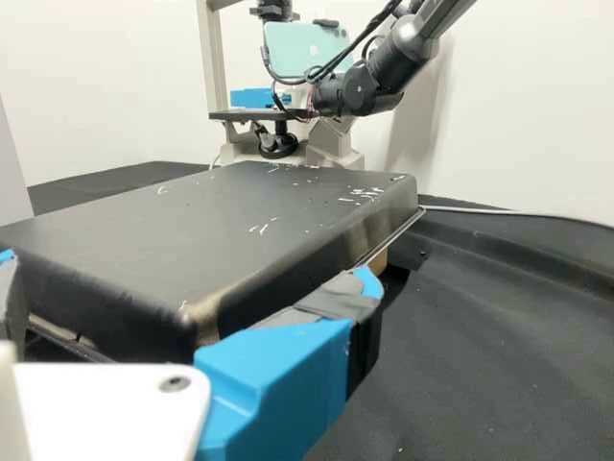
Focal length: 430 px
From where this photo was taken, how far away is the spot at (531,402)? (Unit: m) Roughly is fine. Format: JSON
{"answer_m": 0.31}
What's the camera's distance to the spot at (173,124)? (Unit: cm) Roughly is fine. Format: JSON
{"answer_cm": 117}
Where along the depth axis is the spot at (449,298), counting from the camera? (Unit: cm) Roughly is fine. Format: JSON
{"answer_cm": 44}
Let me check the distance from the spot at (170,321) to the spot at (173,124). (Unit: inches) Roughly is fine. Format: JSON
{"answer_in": 41}
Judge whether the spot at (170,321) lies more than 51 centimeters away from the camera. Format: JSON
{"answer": false}
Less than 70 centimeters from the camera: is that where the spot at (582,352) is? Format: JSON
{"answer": true}
